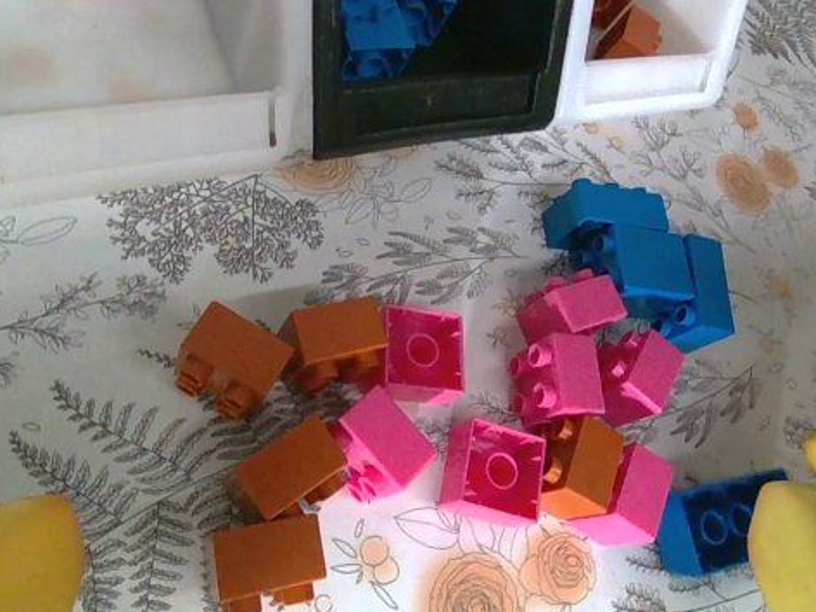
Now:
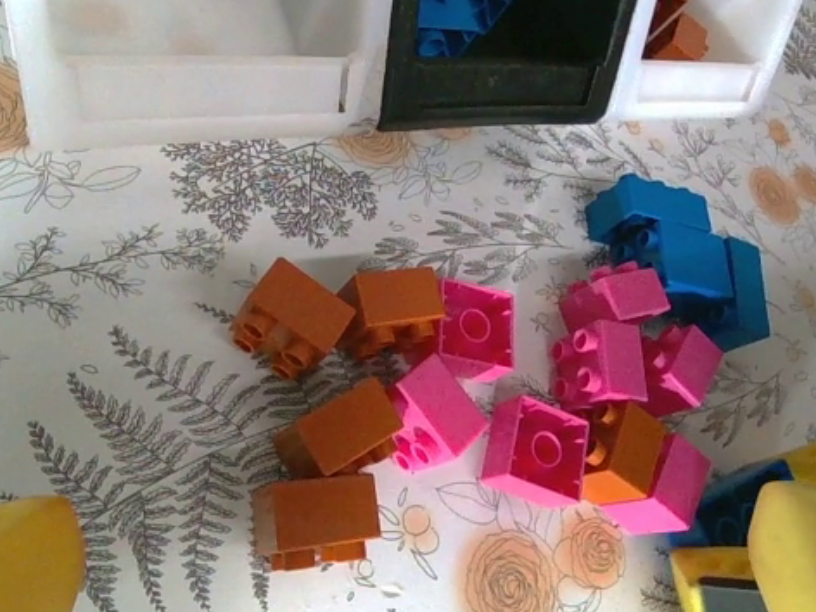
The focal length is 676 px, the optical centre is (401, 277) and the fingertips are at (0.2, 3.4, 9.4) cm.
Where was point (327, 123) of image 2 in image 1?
[260, 158]
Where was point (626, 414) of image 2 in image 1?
[583, 427]
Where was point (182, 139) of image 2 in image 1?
[110, 189]
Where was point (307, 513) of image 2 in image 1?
[251, 558]
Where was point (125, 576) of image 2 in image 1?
out of view
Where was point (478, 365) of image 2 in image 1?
[427, 391]
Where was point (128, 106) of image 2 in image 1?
[49, 163]
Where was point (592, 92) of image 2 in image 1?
[536, 99]
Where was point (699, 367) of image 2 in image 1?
[659, 372]
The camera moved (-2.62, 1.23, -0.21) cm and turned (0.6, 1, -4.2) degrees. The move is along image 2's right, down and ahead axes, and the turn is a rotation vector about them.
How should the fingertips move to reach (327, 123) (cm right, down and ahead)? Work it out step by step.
Match in image 1: (260, 158)
Lens distortion: small
With the camera's turn undone = (260, 158) rotated by (-0.6, -1, 4.2) degrees = (257, 154)
Shift in x = 257 - 327 = -70 px
Pixels from centre = 257 - 401 = -144 px
Depth = (focal length * move right - pixels from centre * move ahead) / shift = (676 * (-2.62) - (-144) * (-0.21)) / (-70) = (-1771.12 - 30.24) / (-70) = -1801.36 / (-70) = 25.7 cm
Right of the camera = (x - centre x) * depth / focal length = (327 - 401) * 25.7 / 676 = -2.8 cm
Down from the camera = (y - centre y) * depth / focal length = (123 - 277) * 25.7 / 676 = -5.9 cm
Offset = (right, down, depth) - fingertips = (-2.8, -5.9, 25.7) - (0.2, 3.4, 9.4) = (-3.0, -9.3, 16.3) cm
Would closing now pinch that exact spot? no
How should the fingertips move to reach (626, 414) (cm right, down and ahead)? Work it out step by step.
Match in image 1: (583, 427)
Lens distortion: small
With the camera's turn undone = (583, 427) rotated by (-0.6, -1, 4.2) degrees = (559, 446)
Shift in x = 559 - 626 = -67 px
Pixels from centre = 559 - 401 = 158 px
Depth = (focal length * move right - pixels from centre * move ahead) / shift = (676 * (-2.62) - 158 * (-0.21)) / (-67) = (-1771.12 - (-33.18)) / (-67) = -1737.94 / (-67) = 25.9 cm
Right of the camera = (x - centre x) * depth / focal length = (626 - 401) * 25.9 / 676 = 8.6 cm
Down from the camera = (y - centre y) * depth / focal length = (414 - 277) * 25.9 / 676 = 5.2 cm
Offset = (right, down, depth) - fingertips = (8.6, 5.2, 25.9) - (0.2, 3.4, 9.4) = (8.4, 1.8, 16.5) cm
Would closing now pinch that exact spot? no
